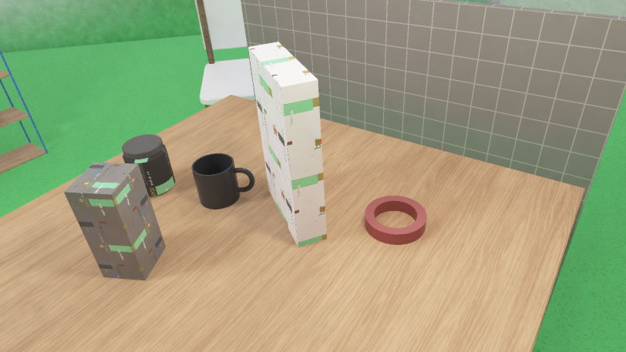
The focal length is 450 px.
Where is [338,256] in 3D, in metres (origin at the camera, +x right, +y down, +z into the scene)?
(0.042, 0.135, 0.747)

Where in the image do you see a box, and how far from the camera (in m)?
[291,139], 0.653 m

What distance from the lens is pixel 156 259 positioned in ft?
2.495

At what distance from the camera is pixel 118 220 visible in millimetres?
660

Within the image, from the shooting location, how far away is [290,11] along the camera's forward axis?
1189mm

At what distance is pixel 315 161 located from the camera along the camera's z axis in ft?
2.259

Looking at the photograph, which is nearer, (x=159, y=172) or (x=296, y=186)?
(x=296, y=186)

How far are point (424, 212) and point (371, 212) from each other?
92 millimetres

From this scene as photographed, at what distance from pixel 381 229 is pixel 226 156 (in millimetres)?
342

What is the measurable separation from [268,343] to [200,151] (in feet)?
1.865

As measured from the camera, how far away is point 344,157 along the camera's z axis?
3.288 ft

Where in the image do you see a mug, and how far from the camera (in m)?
(219, 184), 0.844 m

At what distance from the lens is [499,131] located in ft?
3.330

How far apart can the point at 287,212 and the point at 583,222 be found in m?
1.418

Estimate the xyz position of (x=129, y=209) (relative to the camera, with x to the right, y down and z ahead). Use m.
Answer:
(-0.274, 0.050, 0.678)

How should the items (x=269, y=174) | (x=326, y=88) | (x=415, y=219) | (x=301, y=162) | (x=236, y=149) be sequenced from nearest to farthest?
(x=301, y=162) < (x=415, y=219) < (x=269, y=174) < (x=236, y=149) < (x=326, y=88)

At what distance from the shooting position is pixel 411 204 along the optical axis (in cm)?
81.1

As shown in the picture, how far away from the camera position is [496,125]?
3.326 ft

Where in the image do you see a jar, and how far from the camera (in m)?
(150, 162), 0.875 m
